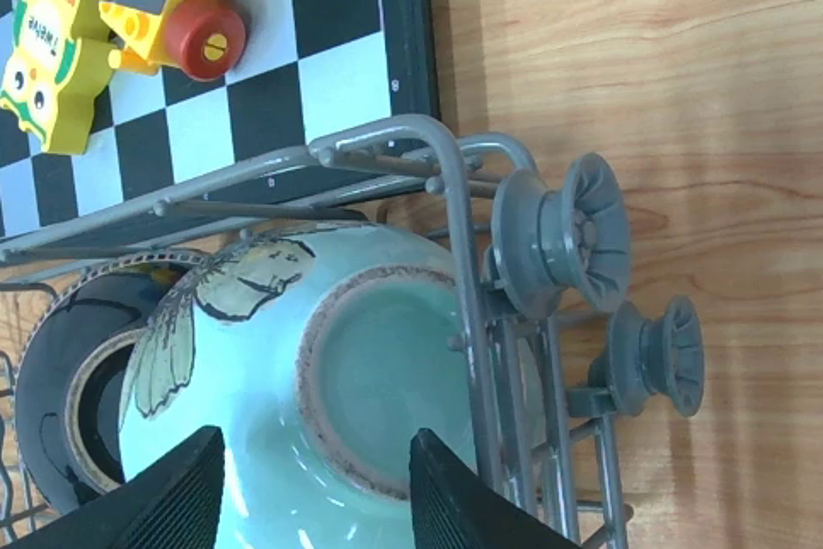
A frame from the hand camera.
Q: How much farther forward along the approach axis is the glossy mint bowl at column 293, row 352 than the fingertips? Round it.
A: Around 3 cm.
